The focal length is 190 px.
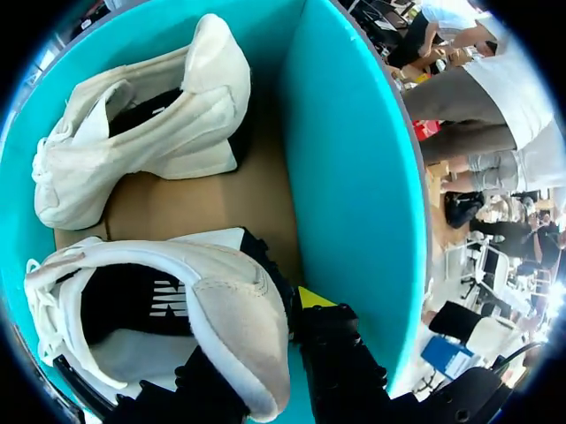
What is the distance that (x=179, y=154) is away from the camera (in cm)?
11.5

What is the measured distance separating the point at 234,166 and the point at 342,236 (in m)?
0.112

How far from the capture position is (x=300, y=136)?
13.7 cm

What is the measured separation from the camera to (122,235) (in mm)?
144

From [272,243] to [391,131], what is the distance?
14.5 centimetres

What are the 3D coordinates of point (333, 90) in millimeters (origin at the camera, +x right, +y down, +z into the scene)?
(27, -65, 78)

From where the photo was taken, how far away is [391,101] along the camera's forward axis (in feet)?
0.168

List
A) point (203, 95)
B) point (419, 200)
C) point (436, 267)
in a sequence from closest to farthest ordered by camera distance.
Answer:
point (419, 200)
point (203, 95)
point (436, 267)

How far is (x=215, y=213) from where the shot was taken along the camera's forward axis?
166 mm

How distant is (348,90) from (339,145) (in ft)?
0.097

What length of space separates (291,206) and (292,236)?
2.9 cm

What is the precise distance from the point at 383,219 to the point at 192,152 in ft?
0.418

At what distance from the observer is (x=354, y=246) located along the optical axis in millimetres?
91

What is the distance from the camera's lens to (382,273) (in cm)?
7.0

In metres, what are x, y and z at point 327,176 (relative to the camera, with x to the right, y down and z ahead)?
(0.028, -0.024, 0.108)

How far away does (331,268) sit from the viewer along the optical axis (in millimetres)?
123

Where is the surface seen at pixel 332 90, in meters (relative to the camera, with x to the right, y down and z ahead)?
(0.027, -0.066, 0.079)

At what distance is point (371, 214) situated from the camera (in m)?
0.074

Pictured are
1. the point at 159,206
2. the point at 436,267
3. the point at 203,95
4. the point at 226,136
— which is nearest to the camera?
the point at 203,95

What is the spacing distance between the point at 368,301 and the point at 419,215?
0.053 metres

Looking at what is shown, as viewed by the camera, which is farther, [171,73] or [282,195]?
[282,195]

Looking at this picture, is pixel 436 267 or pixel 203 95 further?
pixel 436 267
